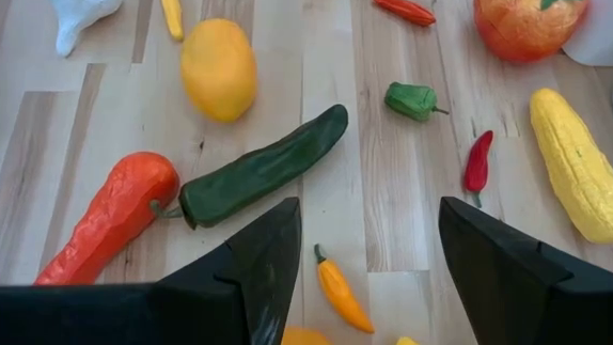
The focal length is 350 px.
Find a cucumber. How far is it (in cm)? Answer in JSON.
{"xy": [262, 167], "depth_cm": 22.9}
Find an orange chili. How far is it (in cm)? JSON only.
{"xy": [342, 291], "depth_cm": 22.2}
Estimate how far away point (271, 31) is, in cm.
30.3
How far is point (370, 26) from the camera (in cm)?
31.0
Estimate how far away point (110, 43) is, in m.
0.291
